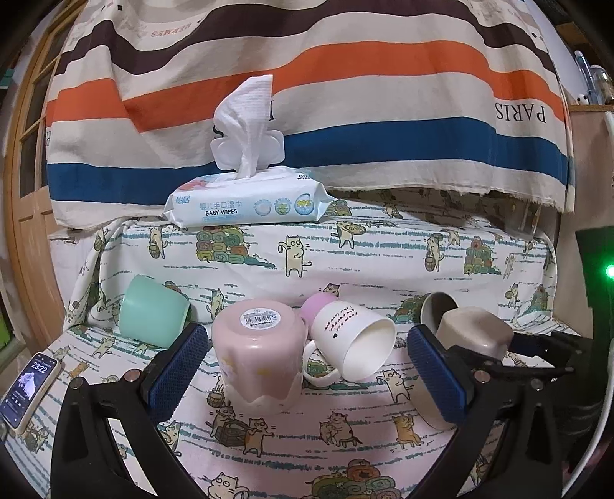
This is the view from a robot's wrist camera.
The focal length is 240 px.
Which lies at a shorter distance from the camera: the spot at pixel [476, 163] or the barcode sticker at [260, 318]?
(A) the spot at pixel [476, 163]
(B) the barcode sticker at [260, 318]
Answer: B
What's the camera's distance to the spot at pixel [432, 341]?
(A) 1 cm
(B) 2 cm
(C) 5 cm
(D) 9 cm
Answer: D
What is the depth value of the mint-green cup at [152, 311]?
(A) 25 cm
(B) 90 cm
(C) 47 cm
Answer: A
What's the depth to the spot at pixel [215, 180]?
(A) 61 cm
(B) 30 cm
(C) 125 cm
Answer: B
